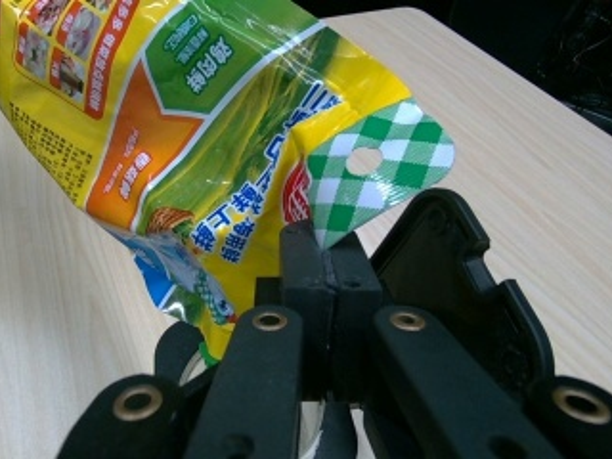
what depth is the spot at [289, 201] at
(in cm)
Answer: 10.5 centimeters
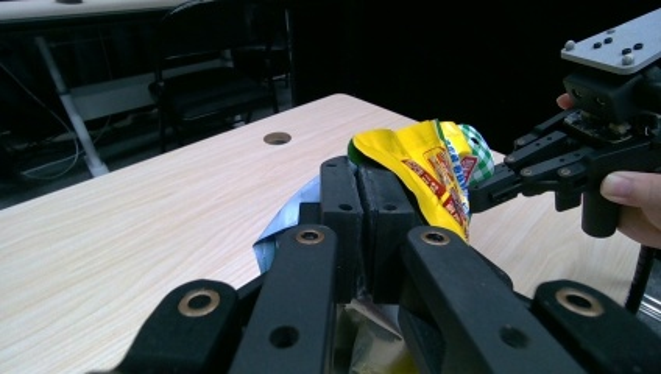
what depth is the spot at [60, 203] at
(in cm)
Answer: 45.3 centimeters
